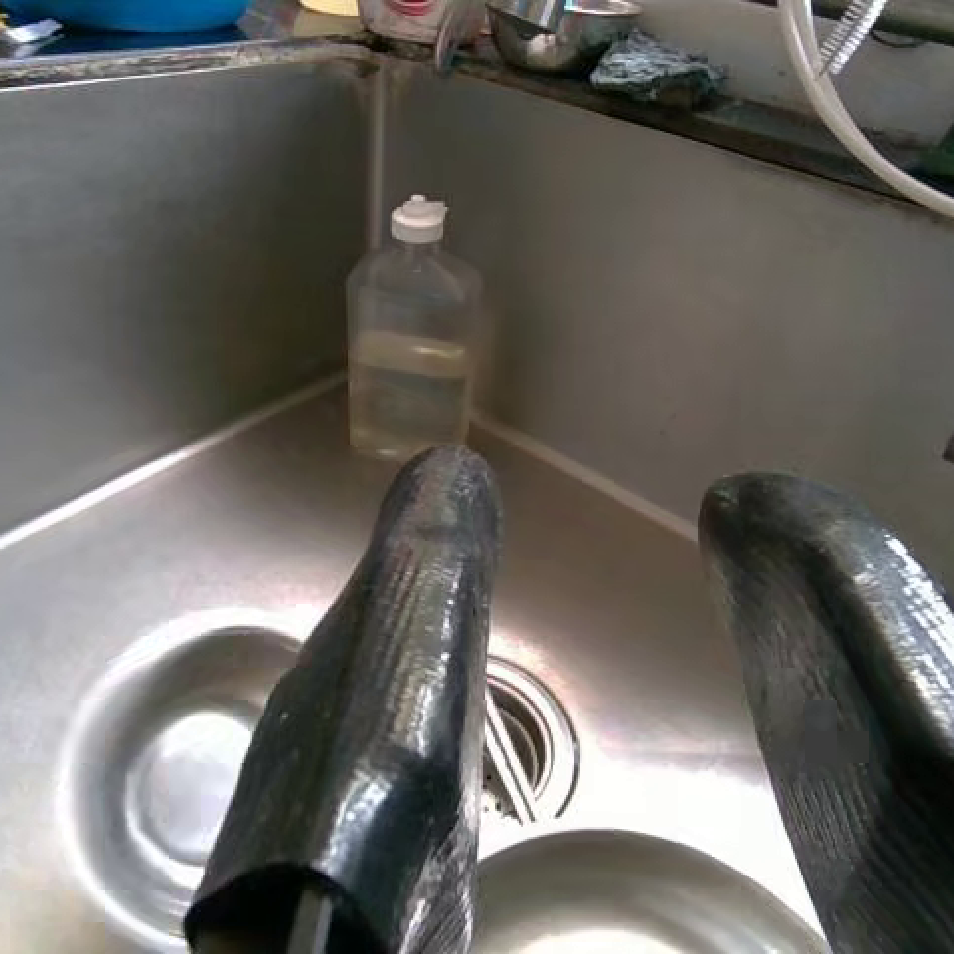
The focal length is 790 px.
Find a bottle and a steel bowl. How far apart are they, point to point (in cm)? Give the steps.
Bottle: at (412, 336), depth ≈ 48.4 cm
Steel bowl: at (646, 895), depth ≈ 30.0 cm
Gap in the image plane ≈ 26.5 cm
Depth gap = 48.4 − 30.0 = 18.4 cm
Straight-line distance = √(gap in the image plane² + depth gap²) = √(26.5² + 18.4²) = 32.3 cm
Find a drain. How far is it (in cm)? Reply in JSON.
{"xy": [519, 738], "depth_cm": 38.3}
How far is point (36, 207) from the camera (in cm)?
36.5
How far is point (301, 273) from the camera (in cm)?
51.7
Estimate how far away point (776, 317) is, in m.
0.409
